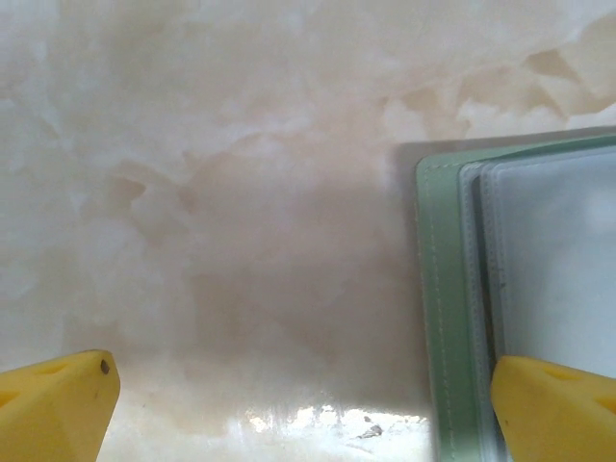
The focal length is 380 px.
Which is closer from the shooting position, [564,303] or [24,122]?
[564,303]

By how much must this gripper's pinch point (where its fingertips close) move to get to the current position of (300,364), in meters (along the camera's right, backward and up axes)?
(-0.001, -0.025, -0.007)

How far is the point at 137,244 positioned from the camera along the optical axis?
0.406 ft

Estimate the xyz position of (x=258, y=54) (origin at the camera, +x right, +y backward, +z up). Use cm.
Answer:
(-1.3, -11.7, 5.6)

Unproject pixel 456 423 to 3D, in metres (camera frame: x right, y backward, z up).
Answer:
(0.044, -0.107, -0.054)

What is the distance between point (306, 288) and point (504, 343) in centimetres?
5.8

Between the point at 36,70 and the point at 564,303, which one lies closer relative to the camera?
the point at 564,303

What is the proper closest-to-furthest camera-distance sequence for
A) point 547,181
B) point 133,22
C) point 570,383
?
point 570,383, point 547,181, point 133,22

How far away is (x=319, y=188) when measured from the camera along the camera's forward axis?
11.6 centimetres

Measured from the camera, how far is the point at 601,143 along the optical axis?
0.101 metres

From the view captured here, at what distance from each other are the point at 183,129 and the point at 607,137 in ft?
0.403

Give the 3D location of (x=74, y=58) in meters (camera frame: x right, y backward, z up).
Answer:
(-0.075, -0.124, 0.058)

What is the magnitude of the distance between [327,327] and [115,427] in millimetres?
81

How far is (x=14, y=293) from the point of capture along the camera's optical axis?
13.0 cm

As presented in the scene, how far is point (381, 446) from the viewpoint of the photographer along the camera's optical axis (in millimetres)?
117

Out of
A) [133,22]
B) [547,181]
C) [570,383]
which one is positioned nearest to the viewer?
[570,383]

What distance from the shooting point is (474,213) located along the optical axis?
10.3 centimetres

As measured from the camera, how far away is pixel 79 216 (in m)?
0.126

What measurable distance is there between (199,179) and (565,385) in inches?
4.23

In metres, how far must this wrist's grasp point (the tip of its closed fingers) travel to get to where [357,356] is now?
0.028

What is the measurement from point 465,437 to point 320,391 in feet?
0.142

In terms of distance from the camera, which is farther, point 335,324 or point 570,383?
point 335,324

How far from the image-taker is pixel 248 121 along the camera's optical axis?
118 millimetres

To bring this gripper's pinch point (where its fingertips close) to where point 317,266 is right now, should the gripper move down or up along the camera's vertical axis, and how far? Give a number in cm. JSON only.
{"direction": "up", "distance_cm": 2.4}

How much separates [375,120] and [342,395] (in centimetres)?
8.5

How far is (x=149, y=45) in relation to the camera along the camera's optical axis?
0.397ft

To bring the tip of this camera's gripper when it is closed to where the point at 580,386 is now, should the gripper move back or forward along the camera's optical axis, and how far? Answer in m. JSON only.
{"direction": "back", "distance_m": 0.020}
